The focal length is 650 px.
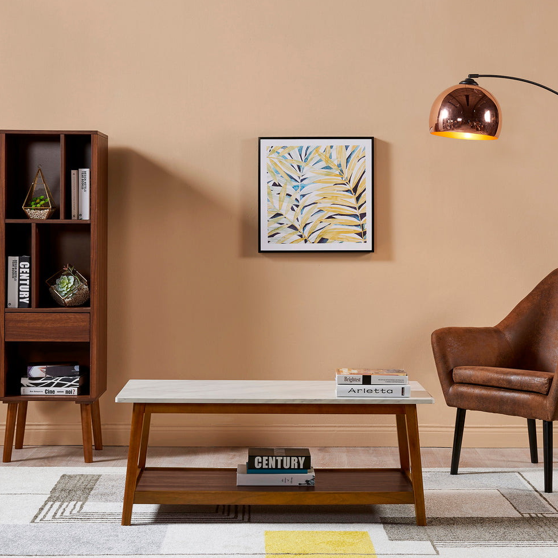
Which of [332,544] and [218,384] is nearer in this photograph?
[332,544]

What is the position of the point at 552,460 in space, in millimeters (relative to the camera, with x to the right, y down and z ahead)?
(1244, 827, 2965)

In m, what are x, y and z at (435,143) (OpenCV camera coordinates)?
(0.87, -0.75, 3.60)

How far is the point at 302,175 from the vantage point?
11.8 ft

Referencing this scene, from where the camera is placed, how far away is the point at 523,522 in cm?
247

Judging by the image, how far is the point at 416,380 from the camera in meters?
3.67

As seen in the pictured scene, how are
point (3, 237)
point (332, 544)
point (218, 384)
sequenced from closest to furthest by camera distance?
point (332, 544) < point (218, 384) < point (3, 237)

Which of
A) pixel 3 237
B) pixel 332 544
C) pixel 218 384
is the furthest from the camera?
pixel 3 237

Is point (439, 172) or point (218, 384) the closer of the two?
point (218, 384)

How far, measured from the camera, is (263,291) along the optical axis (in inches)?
143

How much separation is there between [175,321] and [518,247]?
1.94 metres

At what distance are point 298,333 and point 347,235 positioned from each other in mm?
605

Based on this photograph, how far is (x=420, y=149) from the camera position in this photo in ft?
11.8

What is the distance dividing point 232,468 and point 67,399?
1.02m

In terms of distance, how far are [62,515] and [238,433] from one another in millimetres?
1248

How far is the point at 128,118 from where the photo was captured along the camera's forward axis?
141 inches

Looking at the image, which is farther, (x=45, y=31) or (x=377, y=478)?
(x=45, y=31)

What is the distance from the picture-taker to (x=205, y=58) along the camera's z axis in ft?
11.8

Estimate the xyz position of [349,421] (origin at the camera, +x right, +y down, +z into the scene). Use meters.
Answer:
(0.39, 0.79, 3.63)

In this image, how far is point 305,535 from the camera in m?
2.32

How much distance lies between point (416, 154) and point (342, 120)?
45 centimetres

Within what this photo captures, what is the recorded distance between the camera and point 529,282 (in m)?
3.59

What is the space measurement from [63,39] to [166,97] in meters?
0.64
